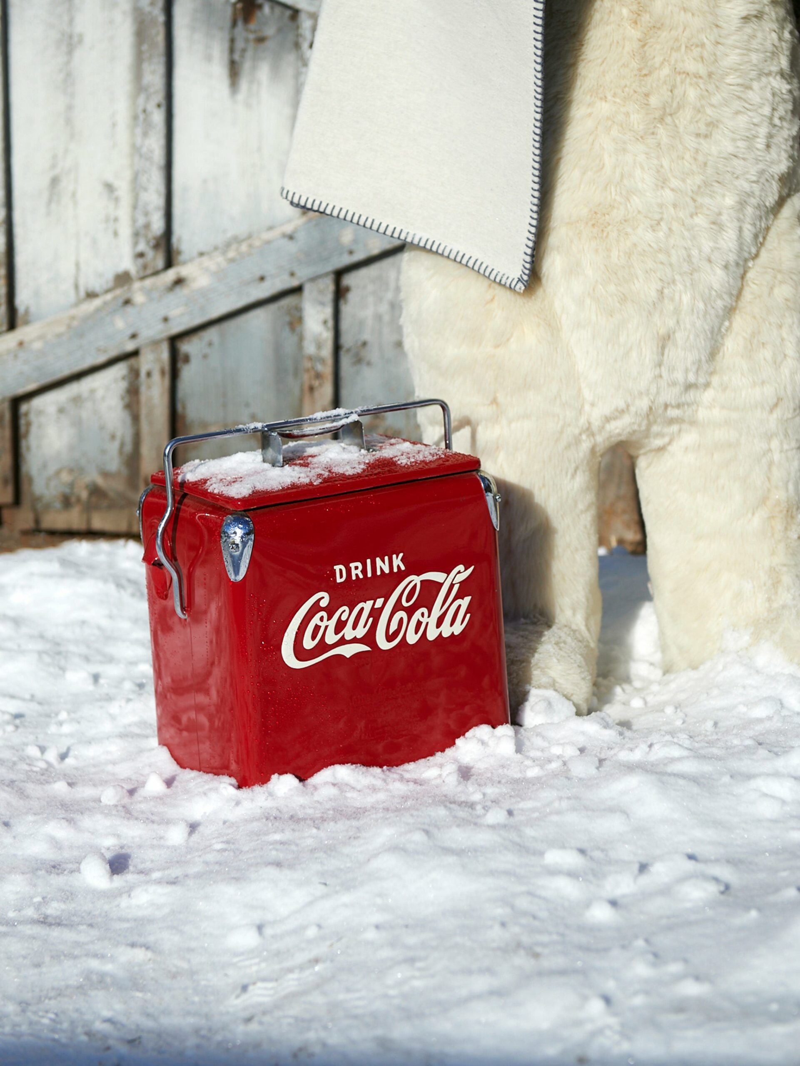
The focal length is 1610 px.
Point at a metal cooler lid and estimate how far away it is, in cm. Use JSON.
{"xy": [314, 471], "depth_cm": 177.1}
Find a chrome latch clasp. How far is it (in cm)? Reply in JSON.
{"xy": [237, 545], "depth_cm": 166.4}
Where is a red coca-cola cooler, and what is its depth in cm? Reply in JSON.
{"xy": [322, 598], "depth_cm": 172.3}
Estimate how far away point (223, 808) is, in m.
1.728
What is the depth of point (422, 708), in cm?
180.7
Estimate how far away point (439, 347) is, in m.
1.927
